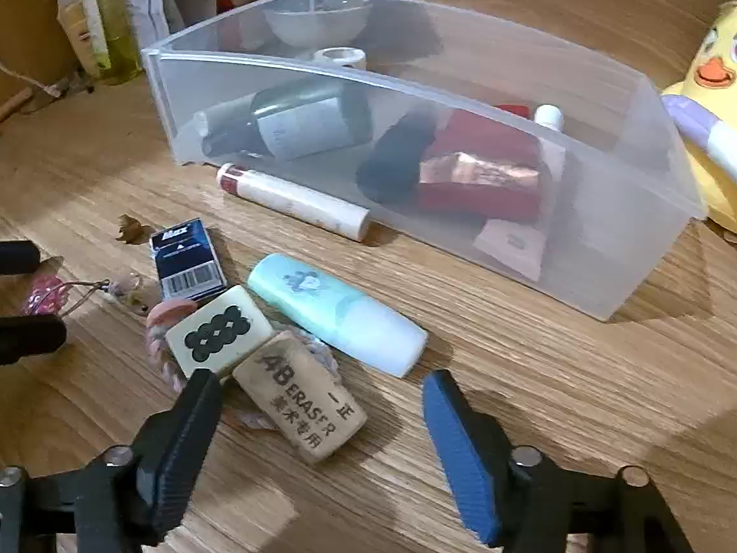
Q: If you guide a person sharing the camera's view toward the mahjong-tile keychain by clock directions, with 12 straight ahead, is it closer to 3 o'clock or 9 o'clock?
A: 9 o'clock
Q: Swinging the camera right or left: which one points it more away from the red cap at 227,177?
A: right
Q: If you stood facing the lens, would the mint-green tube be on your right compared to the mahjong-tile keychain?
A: no
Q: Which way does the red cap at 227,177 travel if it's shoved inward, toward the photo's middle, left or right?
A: right
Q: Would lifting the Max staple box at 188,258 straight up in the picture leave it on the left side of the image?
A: yes
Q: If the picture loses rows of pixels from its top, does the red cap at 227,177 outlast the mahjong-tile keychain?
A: no
